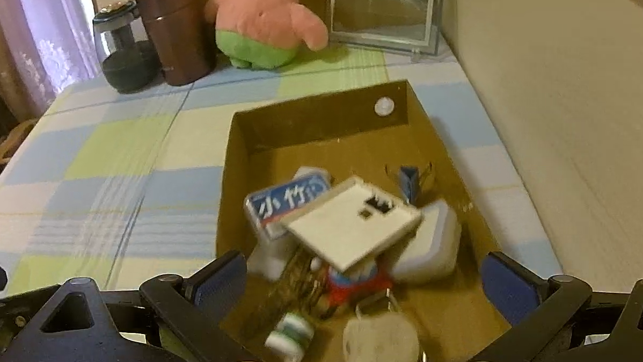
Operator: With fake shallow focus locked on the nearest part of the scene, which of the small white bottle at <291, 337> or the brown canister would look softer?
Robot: The brown canister
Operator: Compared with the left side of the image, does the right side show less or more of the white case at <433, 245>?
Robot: More
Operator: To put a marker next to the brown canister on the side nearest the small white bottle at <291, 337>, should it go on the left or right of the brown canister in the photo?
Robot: Right
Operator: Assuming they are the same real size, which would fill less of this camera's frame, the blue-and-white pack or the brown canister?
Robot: The brown canister
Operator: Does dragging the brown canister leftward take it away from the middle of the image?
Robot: Yes
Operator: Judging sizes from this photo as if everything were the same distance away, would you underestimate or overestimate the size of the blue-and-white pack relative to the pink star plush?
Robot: Overestimate
